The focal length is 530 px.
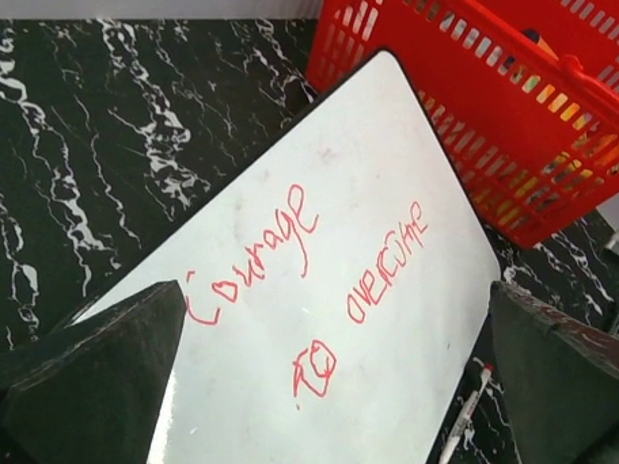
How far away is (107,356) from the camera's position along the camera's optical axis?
10.6 centimetres

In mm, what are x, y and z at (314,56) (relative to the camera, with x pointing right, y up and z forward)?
(7, 229, 686)

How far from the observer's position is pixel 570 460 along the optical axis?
0.094m

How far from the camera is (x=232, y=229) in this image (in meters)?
0.342

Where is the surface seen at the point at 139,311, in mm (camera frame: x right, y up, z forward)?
(-38, -18, 121)

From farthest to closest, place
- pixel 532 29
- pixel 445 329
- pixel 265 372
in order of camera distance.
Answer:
1. pixel 532 29
2. pixel 445 329
3. pixel 265 372

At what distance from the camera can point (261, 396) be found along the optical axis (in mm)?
337

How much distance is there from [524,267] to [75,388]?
2.139ft

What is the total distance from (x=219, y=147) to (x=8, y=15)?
28.7 centimetres

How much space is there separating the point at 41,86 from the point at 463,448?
57.3 cm

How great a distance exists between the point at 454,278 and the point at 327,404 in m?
0.210

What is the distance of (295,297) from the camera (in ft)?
1.215

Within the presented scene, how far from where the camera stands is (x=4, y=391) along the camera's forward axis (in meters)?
0.075

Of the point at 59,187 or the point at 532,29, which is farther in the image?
the point at 532,29

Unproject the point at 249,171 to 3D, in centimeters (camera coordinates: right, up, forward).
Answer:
(-4.0, 4.1, 35.9)

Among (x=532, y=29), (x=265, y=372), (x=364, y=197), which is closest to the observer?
(x=265, y=372)

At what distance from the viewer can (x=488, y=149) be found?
2.002ft

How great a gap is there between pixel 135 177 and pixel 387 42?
0.318 meters

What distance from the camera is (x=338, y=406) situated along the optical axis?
38.2 cm

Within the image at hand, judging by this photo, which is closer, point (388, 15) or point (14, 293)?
point (14, 293)

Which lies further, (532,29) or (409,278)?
(532,29)

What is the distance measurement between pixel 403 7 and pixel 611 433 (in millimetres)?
558

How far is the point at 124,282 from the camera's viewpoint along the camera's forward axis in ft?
0.940
